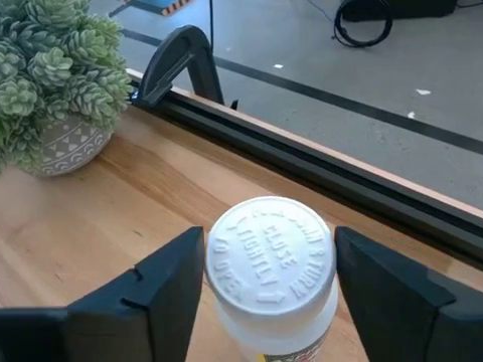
remaining fingertip advance to the black rail at column 345, row 191? Reply in plain English. About 103 mm along the axis.
How far off is the grey pot at column 73, row 147 from whoever took this picture? Reply in plain English. I'd estimate 246 mm.
Give me the depth of the white medicine bottle at column 269, row 272. Reply in plain English. I'd say 97 mm.
What translation, sideways and vertical only, points the jaws at the white medicine bottle at column 269, row 272? Reply in plain English. 3 mm to the left and 3 mm down, roughly.
Need the left-right offset of the black rail at column 345, row 191 wrt the fingertips. Reply in plain English. 57 mm to the right.
Relative to the gripper, is the grey pot at column 73, row 147 on the left? yes
